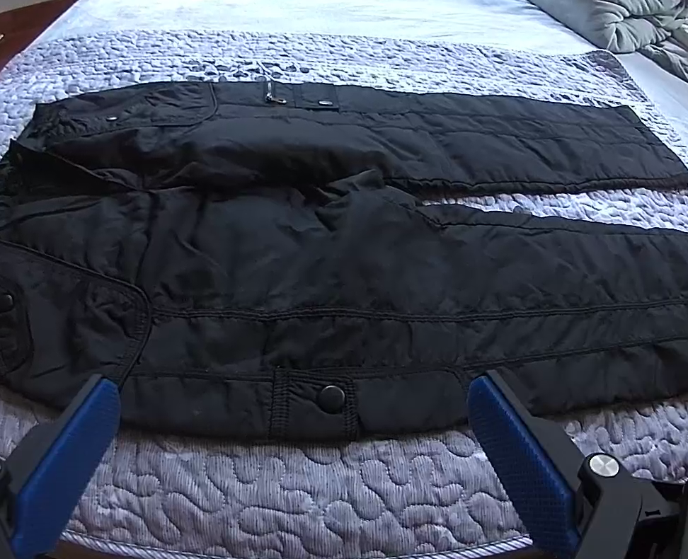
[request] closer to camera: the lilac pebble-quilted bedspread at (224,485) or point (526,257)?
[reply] Weighing the lilac pebble-quilted bedspread at (224,485) against point (526,257) for camera distance, the nearer is the lilac pebble-quilted bedspread at (224,485).
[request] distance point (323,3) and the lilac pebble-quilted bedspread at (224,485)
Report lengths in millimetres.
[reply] The straight-line distance between point (323,3) and the lilac pebble-quilted bedspread at (224,485) is 943 mm.
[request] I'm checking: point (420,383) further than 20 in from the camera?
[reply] No
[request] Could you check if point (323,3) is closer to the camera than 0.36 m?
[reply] No
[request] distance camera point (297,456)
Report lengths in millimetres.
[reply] The z-distance from the camera to point (297,456) is 284 mm.
